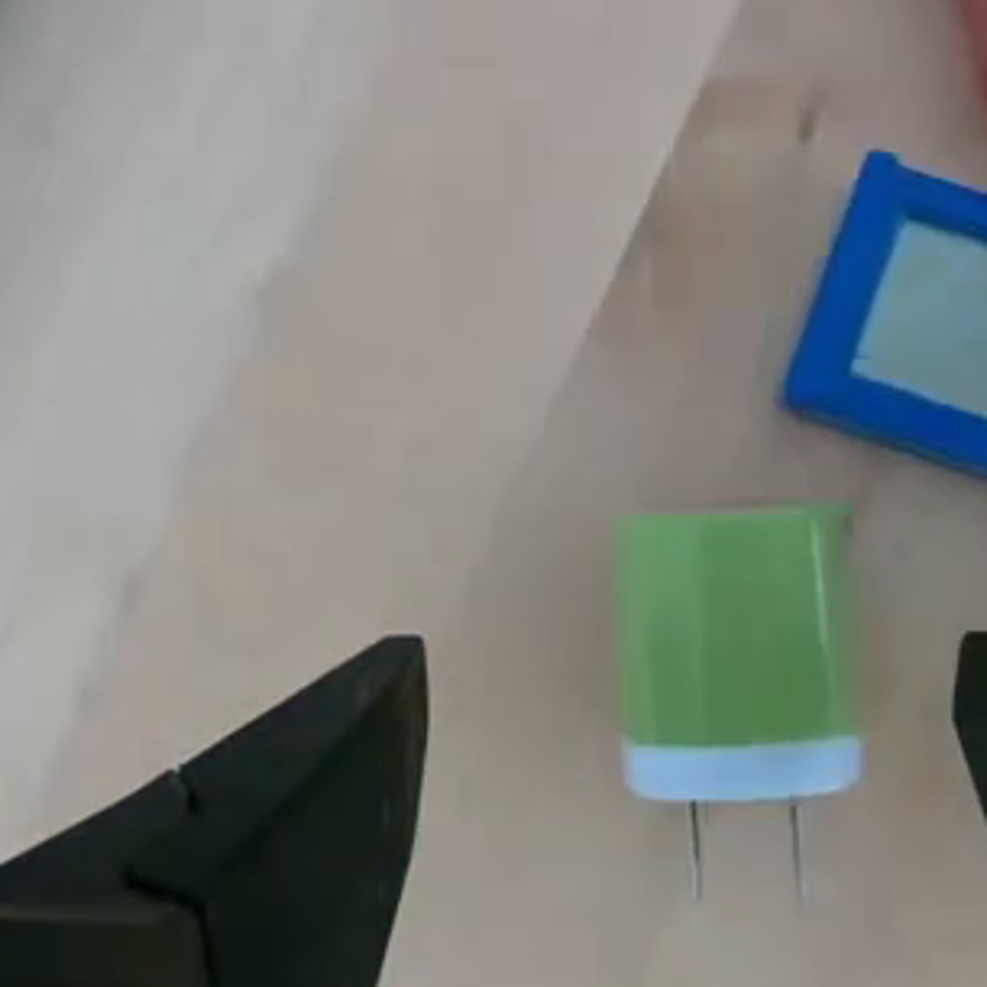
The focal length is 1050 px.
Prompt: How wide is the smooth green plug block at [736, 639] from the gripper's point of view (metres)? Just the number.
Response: 0.03

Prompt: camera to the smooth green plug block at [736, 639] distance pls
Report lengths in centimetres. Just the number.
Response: 13

